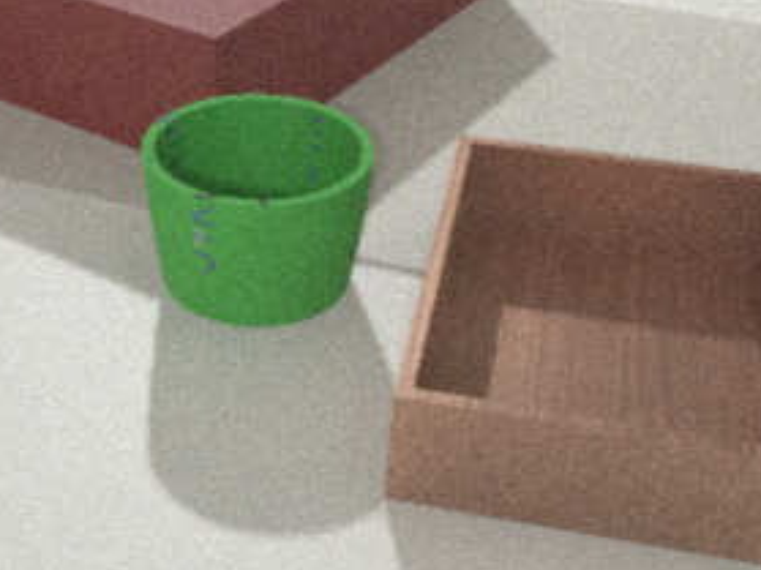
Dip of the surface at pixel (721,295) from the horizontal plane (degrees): 0
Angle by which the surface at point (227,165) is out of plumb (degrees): 6
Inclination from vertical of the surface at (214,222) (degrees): 3
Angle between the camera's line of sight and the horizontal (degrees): 34
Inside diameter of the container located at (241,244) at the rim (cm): 5.0
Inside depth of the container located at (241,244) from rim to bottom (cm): 3.4
